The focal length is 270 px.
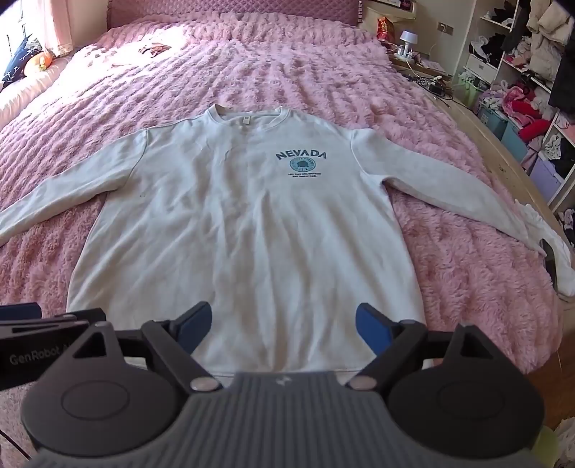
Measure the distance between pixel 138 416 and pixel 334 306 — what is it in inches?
11.56

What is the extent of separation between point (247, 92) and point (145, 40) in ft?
3.82

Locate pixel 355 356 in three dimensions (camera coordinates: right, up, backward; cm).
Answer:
(8.2, -13.1, -28.3)

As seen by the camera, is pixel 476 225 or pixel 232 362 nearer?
pixel 232 362

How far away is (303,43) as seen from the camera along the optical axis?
128.0cm

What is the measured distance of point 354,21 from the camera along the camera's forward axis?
1.45 metres

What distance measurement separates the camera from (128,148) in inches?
18.85

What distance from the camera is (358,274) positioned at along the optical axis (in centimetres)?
33.8

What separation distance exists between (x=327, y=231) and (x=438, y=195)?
0.788ft

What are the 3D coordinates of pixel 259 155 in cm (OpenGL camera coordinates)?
(-4.8, 16.2, -48.4)

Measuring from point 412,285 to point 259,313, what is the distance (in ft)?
0.64

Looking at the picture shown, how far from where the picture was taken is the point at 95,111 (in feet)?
2.01

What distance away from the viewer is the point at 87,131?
52.6 centimetres

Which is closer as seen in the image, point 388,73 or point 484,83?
point 388,73

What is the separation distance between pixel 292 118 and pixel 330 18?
1629 mm

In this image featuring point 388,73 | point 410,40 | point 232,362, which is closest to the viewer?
point 232,362

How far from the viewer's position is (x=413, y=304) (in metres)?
0.30

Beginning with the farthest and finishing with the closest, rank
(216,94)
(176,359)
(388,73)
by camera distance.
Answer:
(388,73)
(216,94)
(176,359)

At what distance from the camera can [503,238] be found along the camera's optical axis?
1.191 ft

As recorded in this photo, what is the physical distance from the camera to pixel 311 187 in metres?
0.44

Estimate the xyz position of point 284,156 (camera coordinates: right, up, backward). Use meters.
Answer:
(-0.002, 0.159, -0.486)

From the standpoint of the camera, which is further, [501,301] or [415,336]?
[501,301]

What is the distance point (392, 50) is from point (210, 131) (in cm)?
143.1
